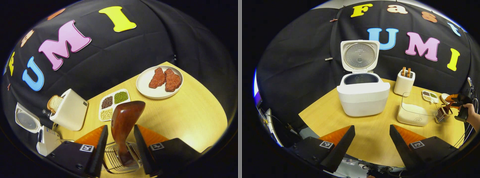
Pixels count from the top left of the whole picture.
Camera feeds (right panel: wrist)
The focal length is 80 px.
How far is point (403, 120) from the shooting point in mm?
312

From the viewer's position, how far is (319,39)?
675 mm

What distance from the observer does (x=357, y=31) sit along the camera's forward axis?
0.663 meters

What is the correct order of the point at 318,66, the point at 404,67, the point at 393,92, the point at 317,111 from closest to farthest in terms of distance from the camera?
1. the point at 317,111
2. the point at 404,67
3. the point at 393,92
4. the point at 318,66

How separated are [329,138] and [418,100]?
1.893 ft

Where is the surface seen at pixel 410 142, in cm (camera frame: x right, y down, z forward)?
(6.1, 8.0, 6.5)

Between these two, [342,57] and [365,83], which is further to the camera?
[342,57]

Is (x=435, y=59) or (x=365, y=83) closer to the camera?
(x=365, y=83)

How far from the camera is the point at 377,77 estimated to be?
46.5cm

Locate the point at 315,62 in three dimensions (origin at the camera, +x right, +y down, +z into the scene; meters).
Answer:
(-0.547, -0.350, 0.790)

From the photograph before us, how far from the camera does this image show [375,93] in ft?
0.924

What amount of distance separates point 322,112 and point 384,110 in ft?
1.204

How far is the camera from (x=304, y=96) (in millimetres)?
788

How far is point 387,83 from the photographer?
1.064 ft

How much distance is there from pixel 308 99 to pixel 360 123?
0.823 meters

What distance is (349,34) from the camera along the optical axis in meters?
0.701

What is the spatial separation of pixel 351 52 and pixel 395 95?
0.452m
